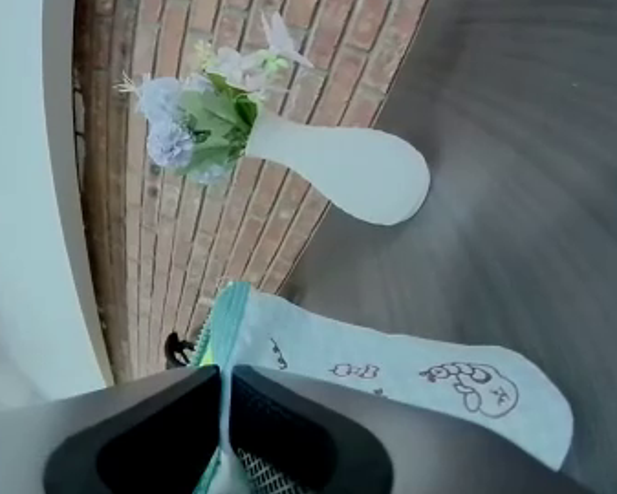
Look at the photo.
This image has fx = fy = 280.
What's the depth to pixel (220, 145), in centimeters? roughly 25.1 centimeters
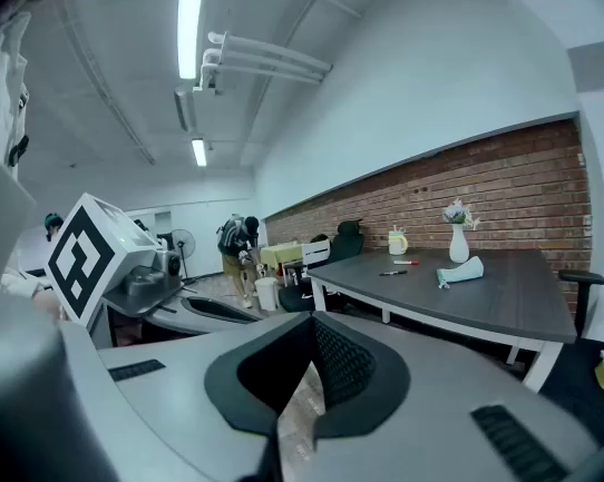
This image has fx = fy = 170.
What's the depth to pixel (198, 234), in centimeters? roughly 418.3 centimeters
